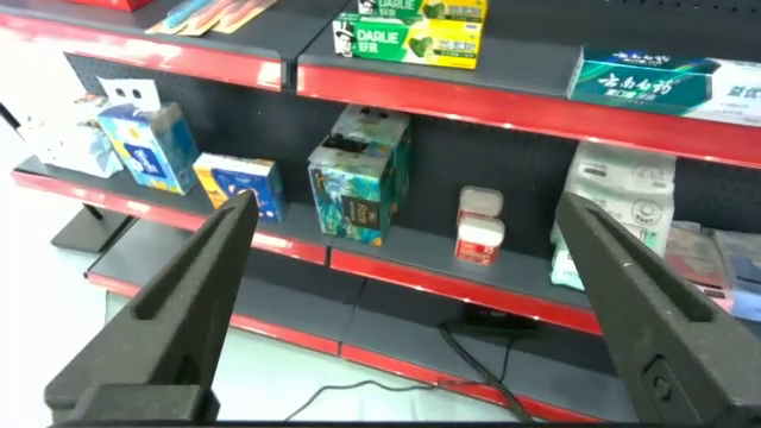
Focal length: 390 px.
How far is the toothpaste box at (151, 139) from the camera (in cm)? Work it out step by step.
Actual span ~ 20.7 cm
Edges: (134, 106), (178, 193)
Span in pixels = sqrt((178 - 134)**2 + (193 - 106)**2) = 97 px
Distance from the camera = focal length * actual span / span in pixels = 390 * 20.7 / 97 = 83.2 cm
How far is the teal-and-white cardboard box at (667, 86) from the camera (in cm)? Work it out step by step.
Actual span ~ 5.5 cm
Edges: (664, 113), (671, 56)
Span in pixels = sqrt((671 - 664)**2 + (113 - 56)**2) = 57 px
Distance from the camera = focal length * actual span / span in pixels = 390 * 5.5 / 57 = 37.6 cm
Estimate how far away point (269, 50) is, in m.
0.516
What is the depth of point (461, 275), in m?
0.748
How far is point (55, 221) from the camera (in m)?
1.734
